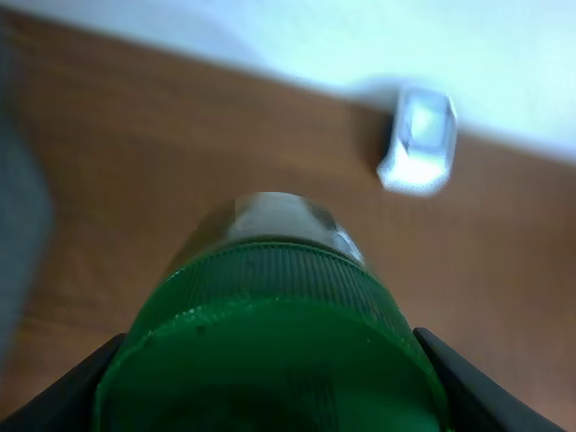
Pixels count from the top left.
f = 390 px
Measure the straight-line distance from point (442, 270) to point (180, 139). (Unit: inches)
The distance is about 17.2 inches.
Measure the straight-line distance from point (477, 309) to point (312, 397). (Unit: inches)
The distance is about 23.8 inches.
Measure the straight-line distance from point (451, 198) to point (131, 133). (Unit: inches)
The distance is about 20.0 inches.
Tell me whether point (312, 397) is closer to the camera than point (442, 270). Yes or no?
yes
